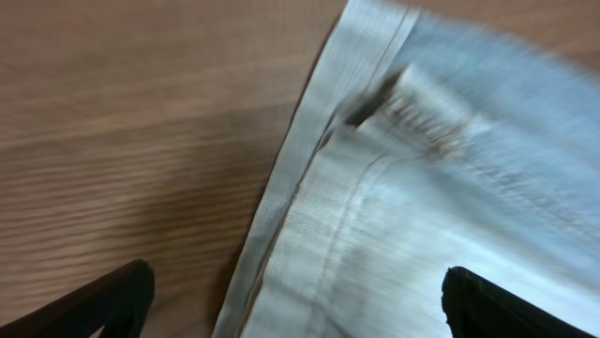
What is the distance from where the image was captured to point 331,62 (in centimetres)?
16.4

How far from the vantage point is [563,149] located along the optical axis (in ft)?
0.553

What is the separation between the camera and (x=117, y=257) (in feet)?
0.516

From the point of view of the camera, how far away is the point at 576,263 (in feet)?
0.553

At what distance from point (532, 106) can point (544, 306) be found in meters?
0.111

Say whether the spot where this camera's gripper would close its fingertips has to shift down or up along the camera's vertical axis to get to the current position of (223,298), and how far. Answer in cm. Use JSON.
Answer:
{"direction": "down", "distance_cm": 3.4}

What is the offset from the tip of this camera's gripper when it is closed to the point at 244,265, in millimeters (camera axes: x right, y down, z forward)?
(-29, 16, 65)

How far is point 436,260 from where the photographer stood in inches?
6.50

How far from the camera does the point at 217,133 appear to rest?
0.527 ft

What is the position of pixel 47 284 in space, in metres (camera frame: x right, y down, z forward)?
(-0.131, 0.059, 0.155)

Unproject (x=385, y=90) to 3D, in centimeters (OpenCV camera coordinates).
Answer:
(4.6, -4.3, 16.5)

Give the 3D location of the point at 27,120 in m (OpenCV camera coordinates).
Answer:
(-0.142, -0.026, 0.156)

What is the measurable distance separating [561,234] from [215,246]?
0.626 ft

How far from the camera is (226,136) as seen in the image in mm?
161

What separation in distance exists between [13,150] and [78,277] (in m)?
0.073

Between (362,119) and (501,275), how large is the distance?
115 mm

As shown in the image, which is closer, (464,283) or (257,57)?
(464,283)

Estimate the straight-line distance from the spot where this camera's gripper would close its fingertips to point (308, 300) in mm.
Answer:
76

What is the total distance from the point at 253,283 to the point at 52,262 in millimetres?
104

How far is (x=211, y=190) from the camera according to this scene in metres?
0.160

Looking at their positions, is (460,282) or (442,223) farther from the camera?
(442,223)

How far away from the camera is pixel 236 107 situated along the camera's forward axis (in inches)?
6.35

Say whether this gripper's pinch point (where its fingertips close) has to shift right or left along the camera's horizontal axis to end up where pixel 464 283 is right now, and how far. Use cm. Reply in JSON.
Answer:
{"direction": "right", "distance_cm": 4.7}

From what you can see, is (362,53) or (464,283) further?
(362,53)

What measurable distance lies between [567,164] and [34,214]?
0.288 m
